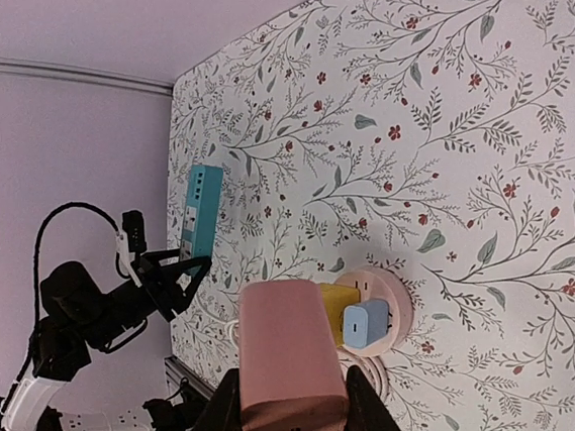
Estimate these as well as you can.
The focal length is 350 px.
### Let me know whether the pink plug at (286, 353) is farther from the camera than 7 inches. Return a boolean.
false

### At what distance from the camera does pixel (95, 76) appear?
I'd say 69.2 centimetres.

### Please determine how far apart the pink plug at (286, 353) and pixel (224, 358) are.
approx 60.9 centimetres

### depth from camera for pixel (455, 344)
That's 30.8 centimetres.

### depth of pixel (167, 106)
Pixel (167, 106) sits about 84.8 centimetres away.

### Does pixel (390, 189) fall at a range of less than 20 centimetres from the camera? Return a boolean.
false

